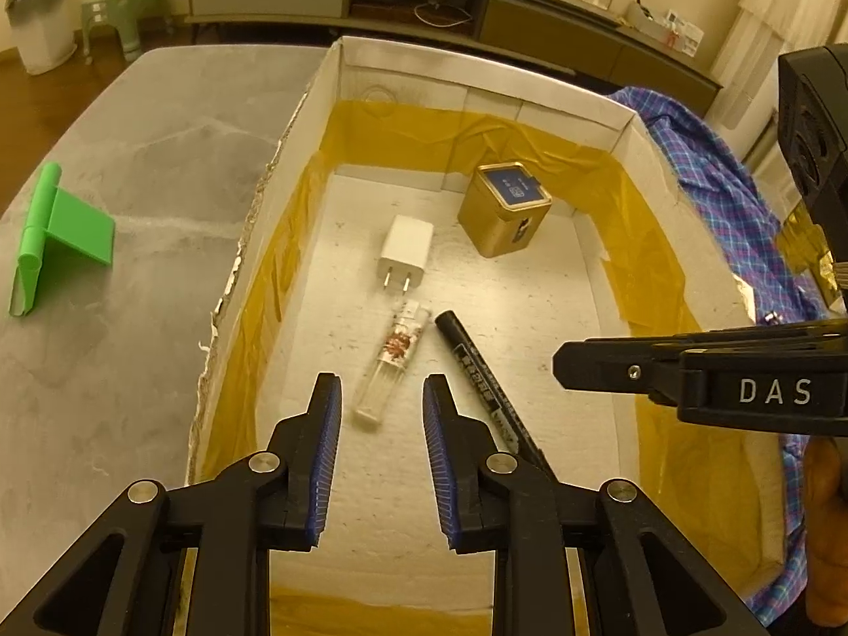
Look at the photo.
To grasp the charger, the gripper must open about three centimetres.
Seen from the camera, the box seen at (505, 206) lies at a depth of twenty-five centimetres.
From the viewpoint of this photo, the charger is twenty-six centimetres away.
